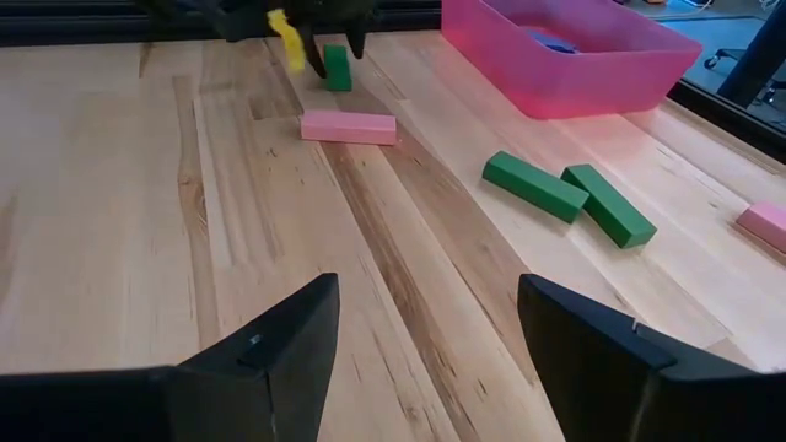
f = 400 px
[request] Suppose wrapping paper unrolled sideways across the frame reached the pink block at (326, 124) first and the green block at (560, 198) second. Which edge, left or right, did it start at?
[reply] left
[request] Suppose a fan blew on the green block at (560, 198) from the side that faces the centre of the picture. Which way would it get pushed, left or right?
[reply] right
